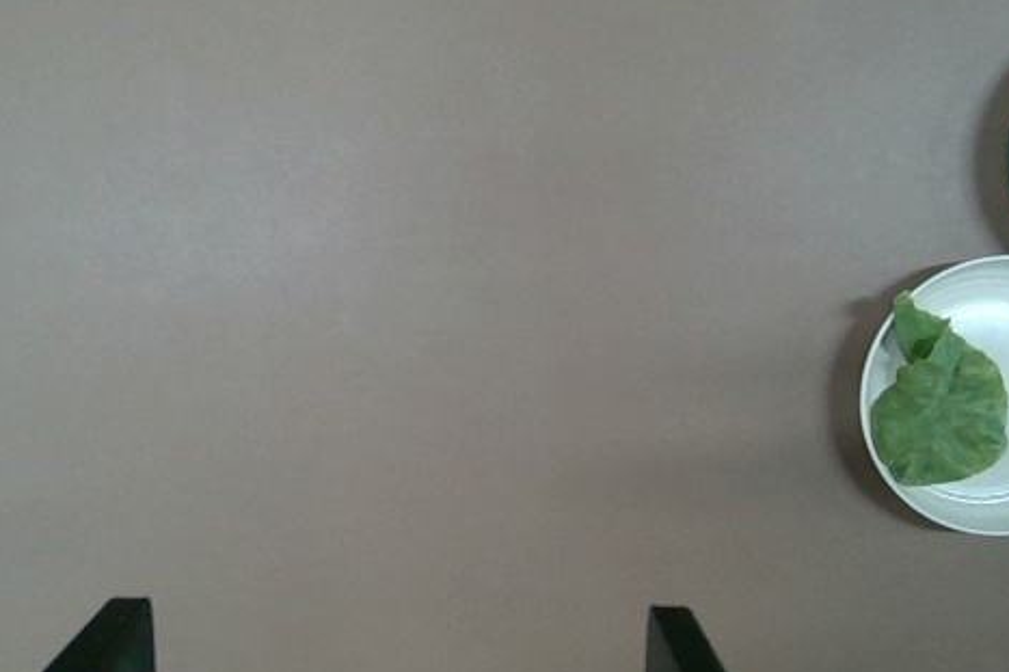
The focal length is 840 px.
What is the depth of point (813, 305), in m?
0.607
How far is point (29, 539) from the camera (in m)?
0.649
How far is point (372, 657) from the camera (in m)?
0.643
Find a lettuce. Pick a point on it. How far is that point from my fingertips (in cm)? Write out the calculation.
Where the fingertips would meet: at (401, 648), depth ~ 16.4 cm
Lettuce: at (943, 411), depth ~ 58.9 cm
Forward = object depth - fingertip depth = 58.9 - 16.4 = 42.5 cm
Right of the fingertips ~ 35.7 cm
Down from the fingertips ~ -0.5 cm
Straight-line distance = sqrt(forward**2 + right**2 + down**2) = sqrt(42.5**2 + 35.7**2 + (-0.5)**2) = 55.5 cm
